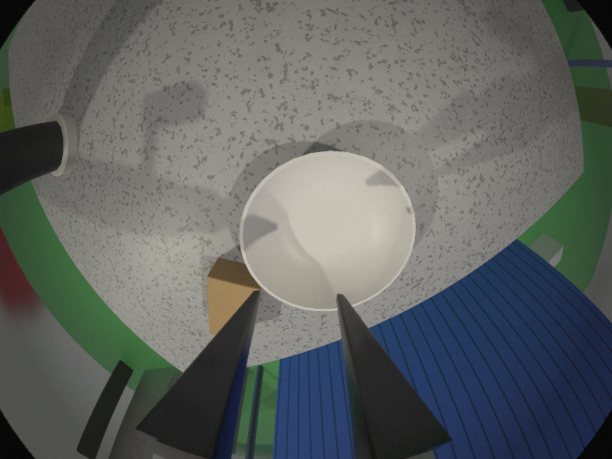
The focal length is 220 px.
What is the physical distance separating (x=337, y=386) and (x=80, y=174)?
74.9 centimetres

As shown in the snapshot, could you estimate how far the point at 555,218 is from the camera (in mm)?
1044

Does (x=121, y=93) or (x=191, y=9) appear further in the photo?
(x=121, y=93)

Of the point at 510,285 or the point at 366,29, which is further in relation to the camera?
the point at 510,285

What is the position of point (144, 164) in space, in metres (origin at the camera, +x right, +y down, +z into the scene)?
(-0.172, -0.069, 0.184)

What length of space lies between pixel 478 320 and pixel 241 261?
622 mm

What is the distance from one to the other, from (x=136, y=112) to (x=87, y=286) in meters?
2.23

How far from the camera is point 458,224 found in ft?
0.71

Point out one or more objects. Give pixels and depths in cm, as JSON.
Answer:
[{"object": "box", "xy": [228, 291], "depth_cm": 20.5}, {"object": "bowl", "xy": [327, 230], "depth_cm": 21.4}]

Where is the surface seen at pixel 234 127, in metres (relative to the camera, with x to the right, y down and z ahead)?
(-0.064, -0.091, 0.176)

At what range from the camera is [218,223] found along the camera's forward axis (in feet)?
0.70

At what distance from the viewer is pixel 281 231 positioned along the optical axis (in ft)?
0.69

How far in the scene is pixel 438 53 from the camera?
0.462 ft

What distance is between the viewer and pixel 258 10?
0.13 metres

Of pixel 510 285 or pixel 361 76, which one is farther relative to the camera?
pixel 510 285

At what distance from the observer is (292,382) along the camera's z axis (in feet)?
2.00

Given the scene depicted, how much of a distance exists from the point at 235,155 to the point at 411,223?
167 millimetres

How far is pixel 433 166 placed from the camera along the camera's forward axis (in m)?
0.19
